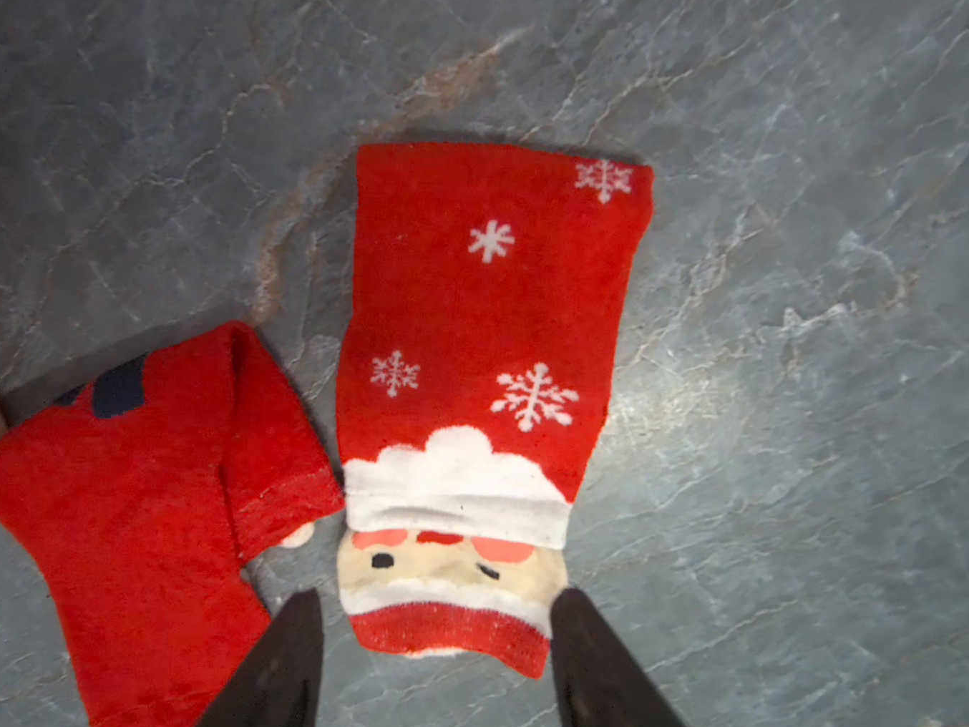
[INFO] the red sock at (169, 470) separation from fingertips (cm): 10.0
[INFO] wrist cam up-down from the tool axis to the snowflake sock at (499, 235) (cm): up: 5.4
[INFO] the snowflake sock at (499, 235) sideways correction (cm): right: 2.0
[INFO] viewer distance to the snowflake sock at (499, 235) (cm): 13.4
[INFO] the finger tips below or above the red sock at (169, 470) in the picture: below
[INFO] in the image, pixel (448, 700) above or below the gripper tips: below
